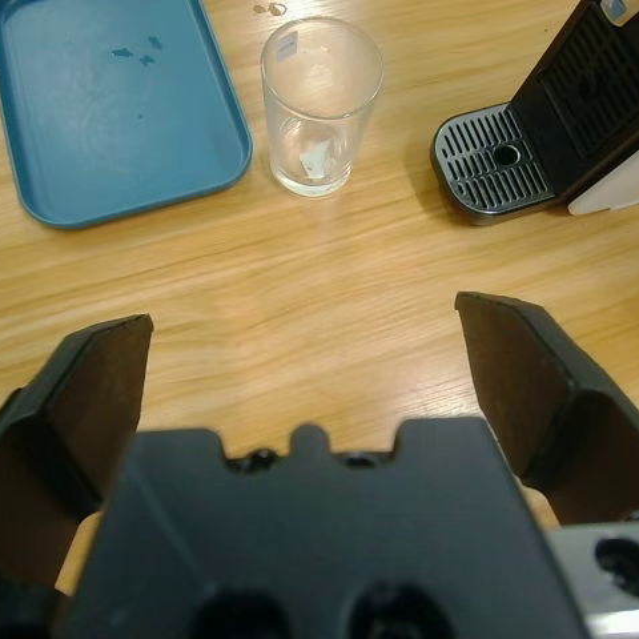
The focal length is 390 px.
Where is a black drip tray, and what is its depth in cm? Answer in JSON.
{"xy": [482, 153], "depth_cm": 29.0}
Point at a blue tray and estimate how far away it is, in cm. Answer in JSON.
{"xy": [124, 119], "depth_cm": 30.3}
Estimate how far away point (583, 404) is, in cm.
7.2
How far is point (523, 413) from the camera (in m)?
0.09
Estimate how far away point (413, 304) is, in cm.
29.1
